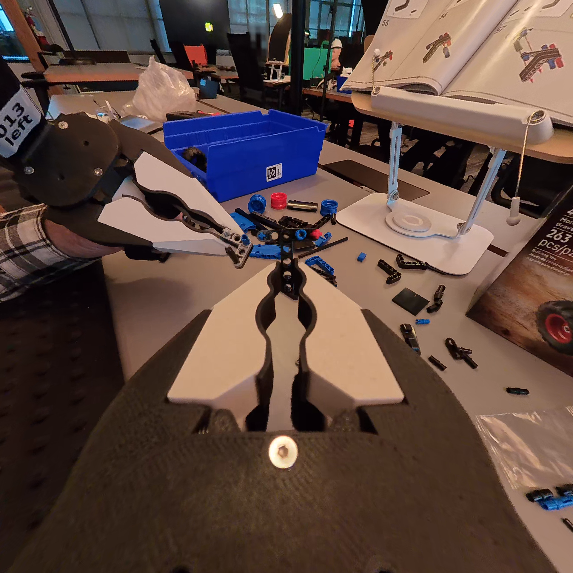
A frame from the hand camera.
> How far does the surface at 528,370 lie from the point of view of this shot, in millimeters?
About 232 mm.
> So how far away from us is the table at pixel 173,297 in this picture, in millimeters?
About 293 mm.
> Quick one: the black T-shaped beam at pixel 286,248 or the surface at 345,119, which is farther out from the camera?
The surface at 345,119.
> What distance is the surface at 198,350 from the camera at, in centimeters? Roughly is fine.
About 8 cm.
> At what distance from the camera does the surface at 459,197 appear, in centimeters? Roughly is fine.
About 51 cm.
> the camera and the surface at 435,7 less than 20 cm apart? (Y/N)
N.
